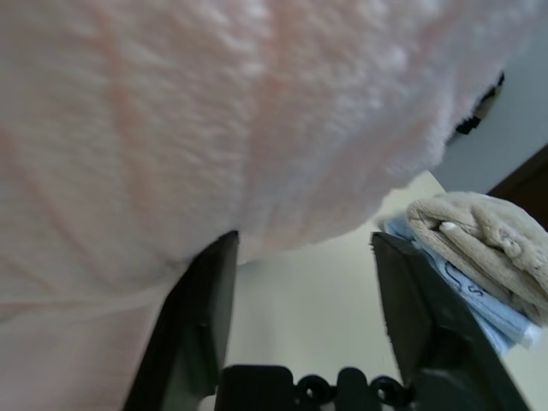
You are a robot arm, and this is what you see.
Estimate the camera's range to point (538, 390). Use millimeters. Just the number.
324
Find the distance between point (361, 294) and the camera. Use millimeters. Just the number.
295
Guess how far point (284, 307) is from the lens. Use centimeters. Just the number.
24.0
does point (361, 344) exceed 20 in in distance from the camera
No
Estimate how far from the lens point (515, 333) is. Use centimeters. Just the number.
29.3
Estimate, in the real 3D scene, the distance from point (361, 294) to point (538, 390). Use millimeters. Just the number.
208
